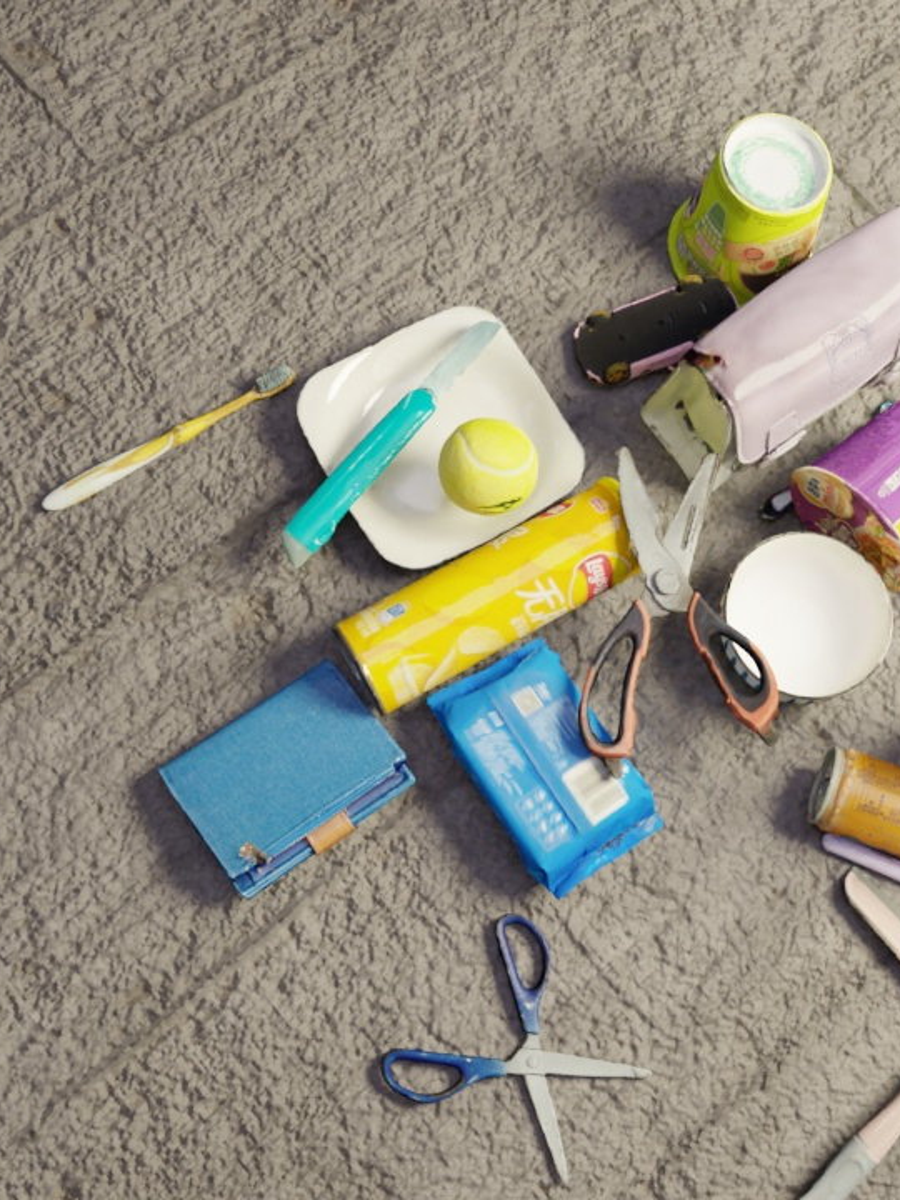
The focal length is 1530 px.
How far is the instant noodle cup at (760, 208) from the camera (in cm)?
110.0
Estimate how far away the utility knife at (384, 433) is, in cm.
103.2
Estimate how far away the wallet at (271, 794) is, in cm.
98.2
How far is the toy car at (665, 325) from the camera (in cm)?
110.6
